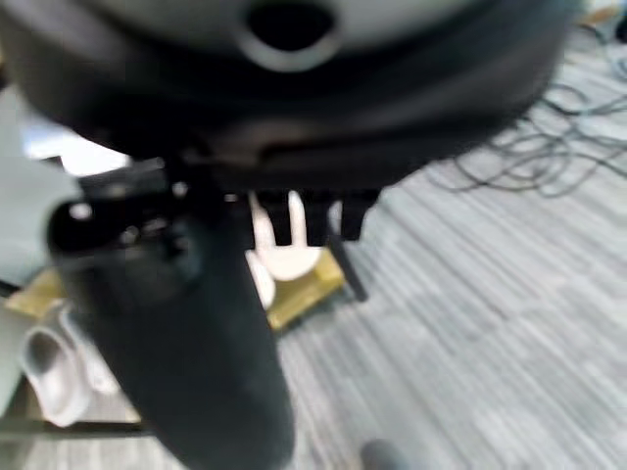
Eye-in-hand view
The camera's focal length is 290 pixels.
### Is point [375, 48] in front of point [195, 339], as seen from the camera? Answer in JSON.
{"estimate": true}

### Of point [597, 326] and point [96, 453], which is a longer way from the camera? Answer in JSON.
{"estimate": "point [96, 453]"}

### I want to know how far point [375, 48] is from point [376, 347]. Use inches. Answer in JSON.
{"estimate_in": 25.1}

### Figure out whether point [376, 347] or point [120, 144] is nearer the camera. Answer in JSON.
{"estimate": "point [120, 144]"}

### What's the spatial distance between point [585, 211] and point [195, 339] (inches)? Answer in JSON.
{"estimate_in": 30.9}

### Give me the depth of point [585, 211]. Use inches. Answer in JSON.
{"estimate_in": 23.4}

